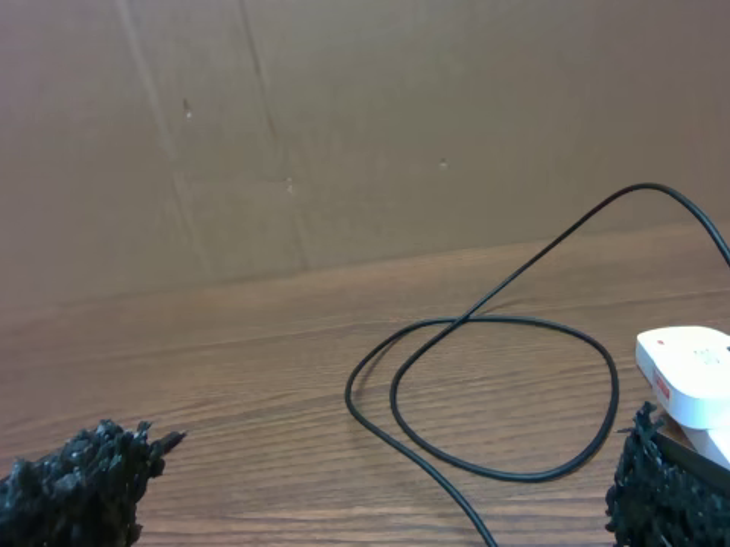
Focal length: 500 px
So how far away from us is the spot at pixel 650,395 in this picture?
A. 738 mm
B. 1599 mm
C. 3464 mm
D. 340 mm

D

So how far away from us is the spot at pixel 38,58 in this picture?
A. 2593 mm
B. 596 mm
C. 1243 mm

B

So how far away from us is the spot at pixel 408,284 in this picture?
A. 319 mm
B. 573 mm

B

